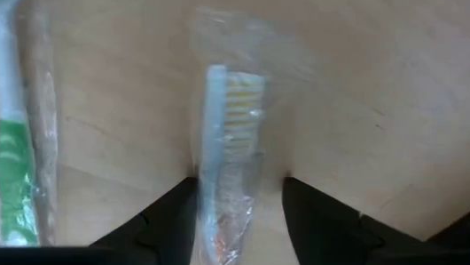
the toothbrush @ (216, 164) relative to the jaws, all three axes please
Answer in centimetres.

0.9 centimeters to the left, 1.1 centimeters up, 0.3 centimeters back

